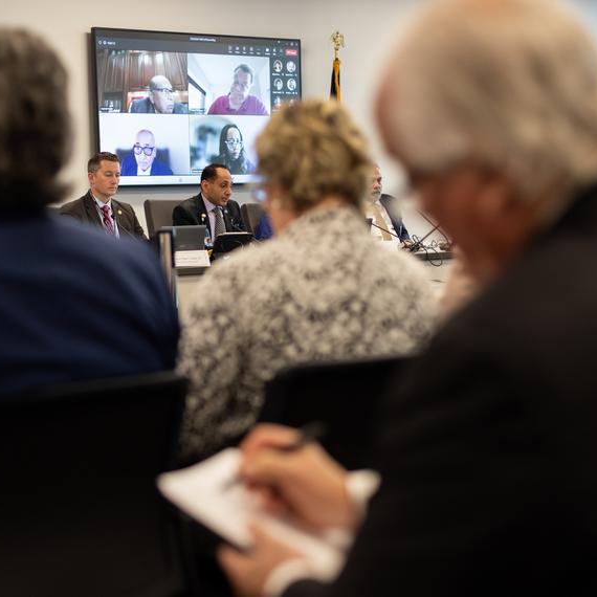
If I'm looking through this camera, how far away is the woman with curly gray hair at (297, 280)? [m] 2.612
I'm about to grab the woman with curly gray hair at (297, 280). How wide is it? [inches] 15.4
